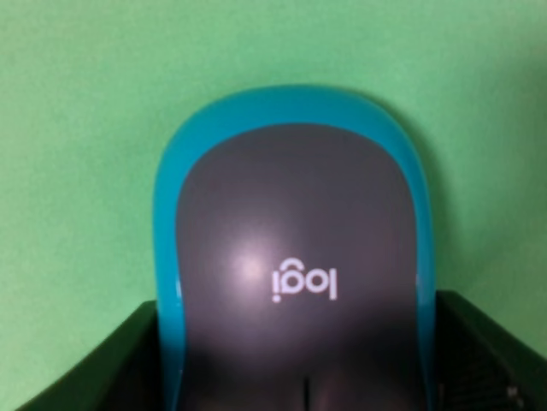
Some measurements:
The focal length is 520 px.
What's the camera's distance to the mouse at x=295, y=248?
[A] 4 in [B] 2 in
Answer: A
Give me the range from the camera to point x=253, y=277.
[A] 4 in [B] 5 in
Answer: A
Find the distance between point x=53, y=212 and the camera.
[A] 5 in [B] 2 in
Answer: A
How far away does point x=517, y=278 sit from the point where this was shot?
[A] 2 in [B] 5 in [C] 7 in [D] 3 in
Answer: B
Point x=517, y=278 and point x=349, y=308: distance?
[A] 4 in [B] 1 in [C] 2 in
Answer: C
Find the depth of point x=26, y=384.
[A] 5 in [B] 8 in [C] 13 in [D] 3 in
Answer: A
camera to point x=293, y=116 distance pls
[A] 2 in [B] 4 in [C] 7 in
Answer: B
